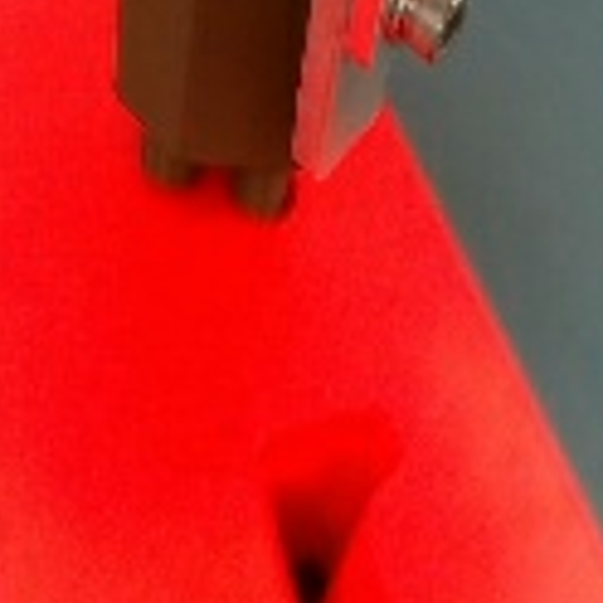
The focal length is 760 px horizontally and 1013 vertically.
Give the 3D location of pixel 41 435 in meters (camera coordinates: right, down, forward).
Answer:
(-0.043, 0.017, 0.124)

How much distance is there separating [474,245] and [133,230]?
12.4cm

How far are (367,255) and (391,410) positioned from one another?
2.7cm

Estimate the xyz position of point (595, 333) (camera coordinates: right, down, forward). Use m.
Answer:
(0.083, 0.006, 0.233)

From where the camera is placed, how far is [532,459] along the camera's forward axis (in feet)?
0.47

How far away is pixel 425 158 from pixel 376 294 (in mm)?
108

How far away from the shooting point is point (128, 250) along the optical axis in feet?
0.48

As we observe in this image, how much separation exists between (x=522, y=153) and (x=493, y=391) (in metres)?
0.13

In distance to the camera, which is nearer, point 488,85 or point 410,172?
point 410,172

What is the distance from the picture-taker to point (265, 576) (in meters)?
0.12

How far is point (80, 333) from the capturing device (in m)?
0.14

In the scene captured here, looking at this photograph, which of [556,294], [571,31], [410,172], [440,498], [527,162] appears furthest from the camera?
[571,31]

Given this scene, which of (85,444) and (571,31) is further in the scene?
(571,31)

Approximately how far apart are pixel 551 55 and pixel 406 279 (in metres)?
0.17

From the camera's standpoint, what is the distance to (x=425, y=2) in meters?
0.11

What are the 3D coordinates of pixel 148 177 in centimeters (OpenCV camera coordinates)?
(-3.2, -2.0, 15.7)

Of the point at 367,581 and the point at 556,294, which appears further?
the point at 556,294

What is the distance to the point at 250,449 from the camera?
0.13 m

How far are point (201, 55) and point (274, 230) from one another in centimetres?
3.8

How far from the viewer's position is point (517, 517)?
0.14m

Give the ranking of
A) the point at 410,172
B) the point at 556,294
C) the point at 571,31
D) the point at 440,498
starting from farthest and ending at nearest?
the point at 571,31 → the point at 556,294 → the point at 410,172 → the point at 440,498

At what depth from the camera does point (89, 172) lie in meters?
0.15

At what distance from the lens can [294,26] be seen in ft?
0.41
